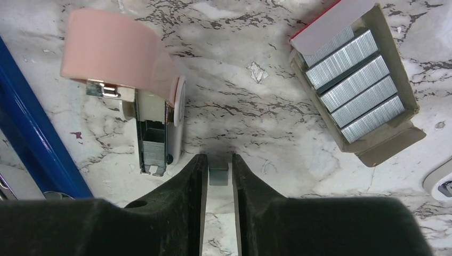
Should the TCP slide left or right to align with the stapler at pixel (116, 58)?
Should be left.

